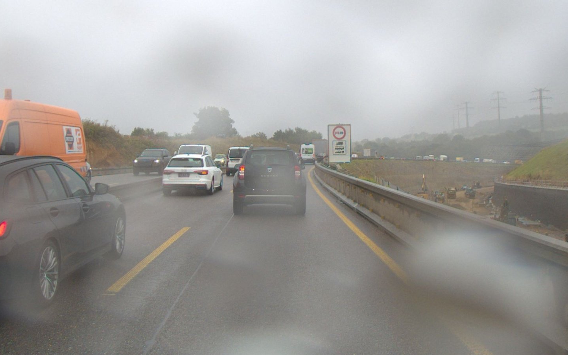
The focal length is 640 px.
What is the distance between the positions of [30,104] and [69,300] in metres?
9.57

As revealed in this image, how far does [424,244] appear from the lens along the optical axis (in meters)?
9.33

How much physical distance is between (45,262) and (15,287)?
40 centimetres

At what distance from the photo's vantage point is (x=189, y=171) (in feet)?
71.6

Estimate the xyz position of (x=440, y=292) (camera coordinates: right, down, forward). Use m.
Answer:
(1.73, 1.21, 7.07)

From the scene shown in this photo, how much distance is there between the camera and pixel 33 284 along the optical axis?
17.8 feet

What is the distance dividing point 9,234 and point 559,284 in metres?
4.56

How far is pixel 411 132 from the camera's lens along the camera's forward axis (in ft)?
111

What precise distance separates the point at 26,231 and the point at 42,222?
345mm

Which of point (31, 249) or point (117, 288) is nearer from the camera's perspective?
point (31, 249)

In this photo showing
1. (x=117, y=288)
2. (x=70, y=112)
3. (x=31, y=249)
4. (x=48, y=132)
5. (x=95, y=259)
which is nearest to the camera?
(x=31, y=249)

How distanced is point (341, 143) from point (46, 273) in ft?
97.7

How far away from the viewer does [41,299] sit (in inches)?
222

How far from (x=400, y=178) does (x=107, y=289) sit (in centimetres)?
2829

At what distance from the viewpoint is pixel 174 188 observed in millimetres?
21883

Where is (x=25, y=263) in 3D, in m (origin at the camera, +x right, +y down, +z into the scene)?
(-2.10, 0.66, 5.19)

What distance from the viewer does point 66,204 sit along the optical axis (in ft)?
22.4

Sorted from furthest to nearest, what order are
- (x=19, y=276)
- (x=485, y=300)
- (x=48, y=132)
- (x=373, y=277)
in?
(x=373, y=277) > (x=48, y=132) > (x=485, y=300) > (x=19, y=276)

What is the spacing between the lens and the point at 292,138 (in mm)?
34469

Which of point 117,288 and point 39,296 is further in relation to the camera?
point 117,288

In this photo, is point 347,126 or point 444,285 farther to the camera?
point 347,126

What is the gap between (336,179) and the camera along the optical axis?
2308 cm

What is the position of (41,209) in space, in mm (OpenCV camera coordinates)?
(-2253, 280, 5913)
